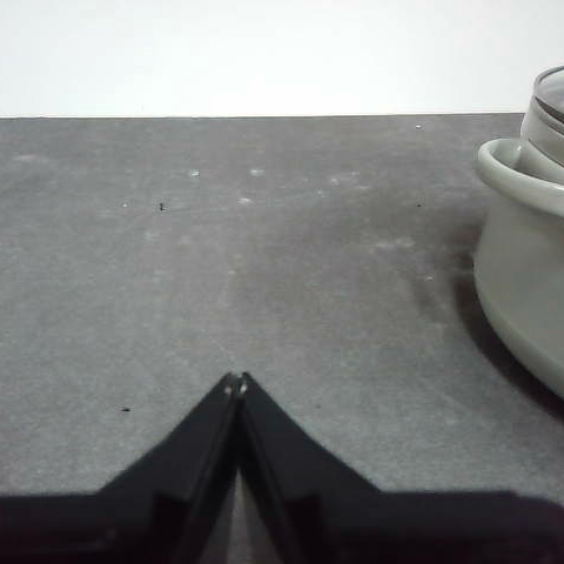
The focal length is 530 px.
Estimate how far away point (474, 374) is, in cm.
30.6
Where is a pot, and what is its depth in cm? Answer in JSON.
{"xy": [545, 283], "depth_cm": 25.7}
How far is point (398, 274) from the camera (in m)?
0.40
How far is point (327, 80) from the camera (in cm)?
71.5
